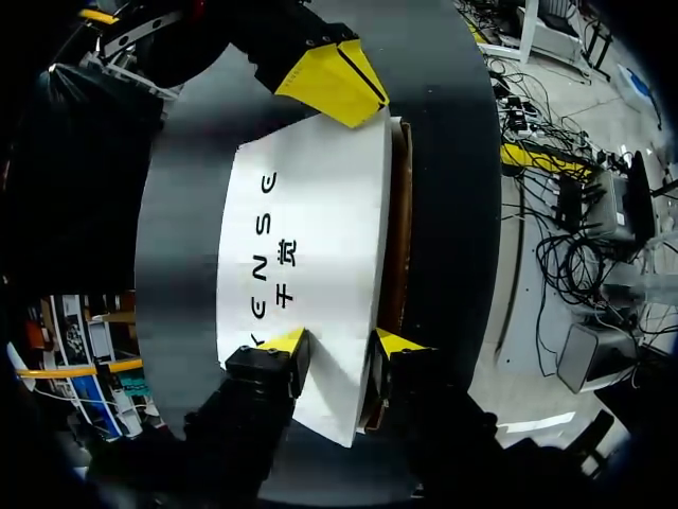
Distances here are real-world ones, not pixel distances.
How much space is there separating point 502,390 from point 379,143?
1.114 metres

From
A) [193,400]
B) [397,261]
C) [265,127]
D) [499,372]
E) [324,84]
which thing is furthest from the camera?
[499,372]

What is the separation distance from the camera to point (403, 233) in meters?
0.117

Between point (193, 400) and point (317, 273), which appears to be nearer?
point (317, 273)

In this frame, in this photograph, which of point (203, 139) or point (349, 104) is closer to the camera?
point (349, 104)

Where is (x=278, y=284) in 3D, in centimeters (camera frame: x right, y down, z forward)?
(-3.3, 1.9, 11.5)

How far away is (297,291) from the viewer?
0.108 metres

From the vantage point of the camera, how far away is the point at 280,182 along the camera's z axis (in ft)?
0.397

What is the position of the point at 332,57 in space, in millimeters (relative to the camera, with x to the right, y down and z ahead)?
(-3, -66, 56)

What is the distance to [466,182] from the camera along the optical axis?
132 millimetres

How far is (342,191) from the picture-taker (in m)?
0.097

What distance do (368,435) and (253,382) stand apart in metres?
0.149

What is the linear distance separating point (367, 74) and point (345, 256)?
77mm

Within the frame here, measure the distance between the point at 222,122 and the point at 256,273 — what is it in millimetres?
257

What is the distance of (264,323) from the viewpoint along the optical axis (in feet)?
0.393

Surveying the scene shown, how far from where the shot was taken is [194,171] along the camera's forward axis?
0.869ft

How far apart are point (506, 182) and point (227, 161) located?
943mm

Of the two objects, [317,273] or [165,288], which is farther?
[165,288]

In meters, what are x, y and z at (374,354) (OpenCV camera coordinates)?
(0.015, 0.047, 0.092)

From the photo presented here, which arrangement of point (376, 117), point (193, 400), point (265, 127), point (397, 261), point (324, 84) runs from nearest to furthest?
point (324, 84) < point (376, 117) < point (397, 261) < point (265, 127) < point (193, 400)

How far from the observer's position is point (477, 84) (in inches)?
4.93

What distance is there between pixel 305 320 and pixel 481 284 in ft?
0.368

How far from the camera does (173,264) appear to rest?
10.71 inches
